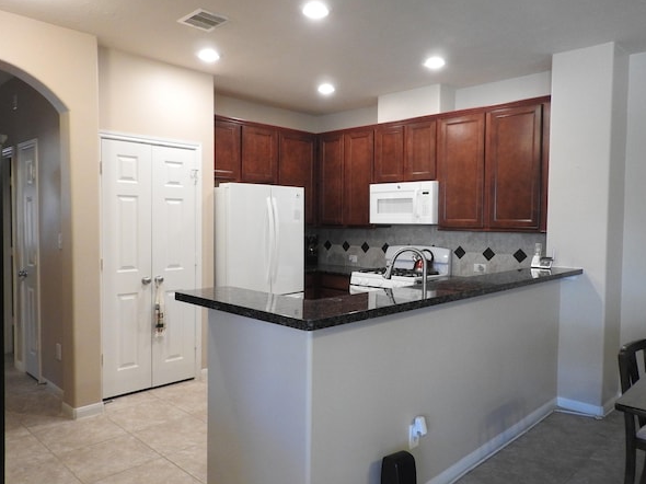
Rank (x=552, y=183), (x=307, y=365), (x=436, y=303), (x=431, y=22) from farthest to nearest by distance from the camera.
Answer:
(x=552, y=183)
(x=431, y=22)
(x=436, y=303)
(x=307, y=365)

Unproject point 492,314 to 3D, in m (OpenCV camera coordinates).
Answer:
(0.99, 0.43, 2.82)

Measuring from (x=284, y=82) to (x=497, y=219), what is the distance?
2.25 m

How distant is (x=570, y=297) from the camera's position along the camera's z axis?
11.7 feet

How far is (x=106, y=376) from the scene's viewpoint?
372cm

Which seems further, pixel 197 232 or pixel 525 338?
pixel 197 232

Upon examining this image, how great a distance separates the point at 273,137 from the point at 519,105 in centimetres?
236

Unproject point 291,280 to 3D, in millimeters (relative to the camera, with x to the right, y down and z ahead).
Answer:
(-300, 374, 4652)

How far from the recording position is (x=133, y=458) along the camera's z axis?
2.85 meters

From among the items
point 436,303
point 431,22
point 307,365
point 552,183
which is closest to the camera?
point 307,365

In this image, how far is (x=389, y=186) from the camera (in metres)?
4.65

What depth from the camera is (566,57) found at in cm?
355

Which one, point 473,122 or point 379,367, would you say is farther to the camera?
point 473,122

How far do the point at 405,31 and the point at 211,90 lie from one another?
1902 millimetres

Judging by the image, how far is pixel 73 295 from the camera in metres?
3.38

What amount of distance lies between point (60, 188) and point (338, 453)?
2893 millimetres

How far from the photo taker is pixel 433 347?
2.38 metres

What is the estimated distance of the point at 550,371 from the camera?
352 centimetres

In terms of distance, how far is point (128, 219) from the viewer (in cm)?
379

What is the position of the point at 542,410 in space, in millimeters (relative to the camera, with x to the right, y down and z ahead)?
(1553, 1188, 3413)

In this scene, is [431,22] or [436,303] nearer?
[436,303]

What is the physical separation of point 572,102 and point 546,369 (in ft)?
6.41

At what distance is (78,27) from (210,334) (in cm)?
237
